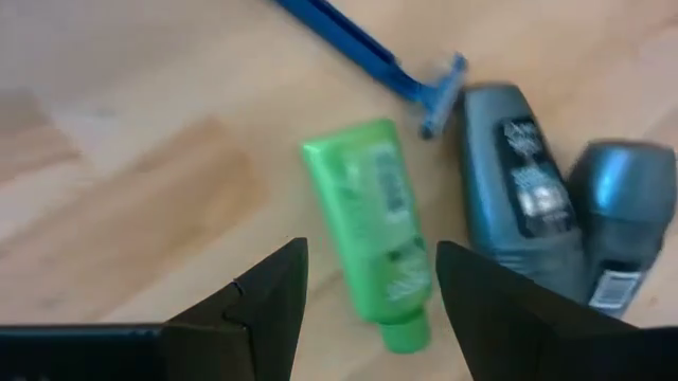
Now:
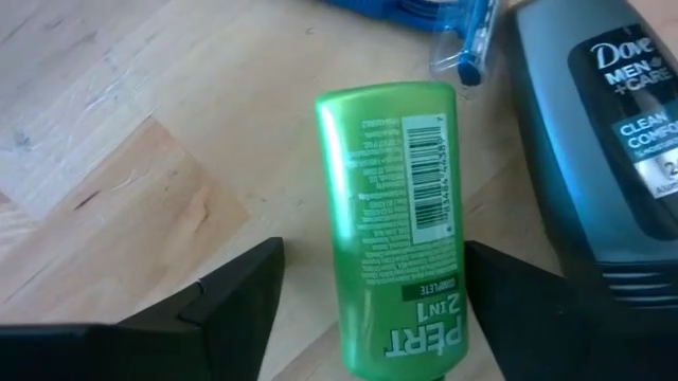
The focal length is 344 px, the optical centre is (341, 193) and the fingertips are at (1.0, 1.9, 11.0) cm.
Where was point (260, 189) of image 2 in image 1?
[282, 177]
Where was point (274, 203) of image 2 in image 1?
[291, 189]
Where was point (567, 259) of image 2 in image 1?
[477, 244]
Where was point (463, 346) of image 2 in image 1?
[430, 285]
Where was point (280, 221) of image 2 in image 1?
[295, 202]
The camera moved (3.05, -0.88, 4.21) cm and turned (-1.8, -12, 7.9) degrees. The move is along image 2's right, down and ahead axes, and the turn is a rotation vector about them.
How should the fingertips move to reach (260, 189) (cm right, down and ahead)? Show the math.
Same point in image 1: (282, 177)
Lens distortion: small
With the camera's turn undone = (282, 177) rotated by (1.8, 12, -7.9) degrees = (352, 170)
Shift in x = 352 - 260 = 92 px
Pixels from centre = 352 - 341 = 11 px
Depth = (focal length · move right - pixels from centre · move ahead) / shift = (344 · 3.05 - 11 · 4.21) / 92 = (1049.2 - 46.31) / 92 = 1002.89 / 92 = 10.9 cm
Right of the camera = (x - centre x) · depth / focal length = (260 - 341) · 10.9 / 344 = -2.6 cm
Down from the camera = (y - centre y) · depth / focal length = (189 - 193) · 10.9 / 344 = -0.1 cm
Offset = (right, down, depth) - fingertips = (-2.6, -0.1, 10.9) - (1.0, 1.9, 11.0) = (-3.6, -2.0, -0.1) cm
Between the fingers? no
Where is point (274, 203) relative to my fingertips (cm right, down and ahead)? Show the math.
Same point in image 1: (291, 189)
Lens distortion: small
With the camera's turn undone = (291, 189) rotated by (1.8, 12, -7.9) degrees = (362, 180)
Shift in x = 362 - 274 = 88 px
Pixels from centre = 362 - 341 = 21 px
Depth = (focal length · move right - pixels from centre · move ahead) / shift = (344 · 3.05 - 21 · 4.21) / 88 = (1049.2 - 88.41) / 88 = 960.79 / 88 = 10.9 cm
Right of the camera = (x - centre x) · depth / focal length = (274 - 341) · 10.9 / 344 = -2.1 cm
Down from the camera = (y - centre y) · depth / focal length = (203 - 193) · 10.9 / 344 = 0.3 cm
Offset = (right, down, depth) - fingertips = (-2.1, 0.3, 10.9) - (1.0, 1.9, 11.0) = (-3.1, -1.6, -0.1) cm
Between the fingers? maybe
